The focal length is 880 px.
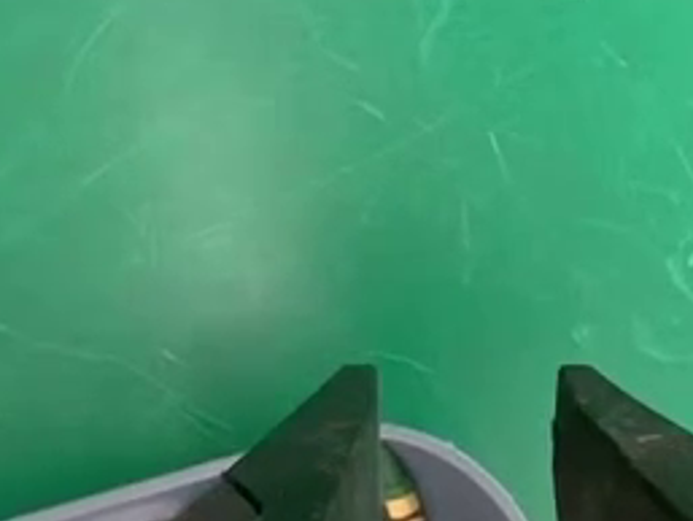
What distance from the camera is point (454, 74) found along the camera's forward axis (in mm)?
243

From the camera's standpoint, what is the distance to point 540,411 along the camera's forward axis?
9.48 inches

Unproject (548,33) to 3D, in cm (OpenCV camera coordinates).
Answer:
(5.7, -6.3, 24.3)

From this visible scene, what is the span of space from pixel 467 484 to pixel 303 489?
0.331 ft

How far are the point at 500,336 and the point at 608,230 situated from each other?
0.138 feet

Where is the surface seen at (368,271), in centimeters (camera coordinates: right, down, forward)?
(0.6, 0.3, 24.3)

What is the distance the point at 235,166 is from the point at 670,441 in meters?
0.178

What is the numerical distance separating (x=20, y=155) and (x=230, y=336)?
76mm

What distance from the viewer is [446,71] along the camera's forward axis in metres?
0.243

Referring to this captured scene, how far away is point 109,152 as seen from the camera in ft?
0.805

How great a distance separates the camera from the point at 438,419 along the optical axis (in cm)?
24.2

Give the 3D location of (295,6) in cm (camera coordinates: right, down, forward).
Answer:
(-1.4, -7.0, 24.5)

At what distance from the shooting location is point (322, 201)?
244 millimetres

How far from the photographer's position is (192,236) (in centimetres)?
24.4

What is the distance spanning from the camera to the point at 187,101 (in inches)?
9.65

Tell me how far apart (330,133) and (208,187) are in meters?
0.037

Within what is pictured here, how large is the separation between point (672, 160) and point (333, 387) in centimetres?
17.5

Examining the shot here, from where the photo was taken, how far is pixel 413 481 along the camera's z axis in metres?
0.236
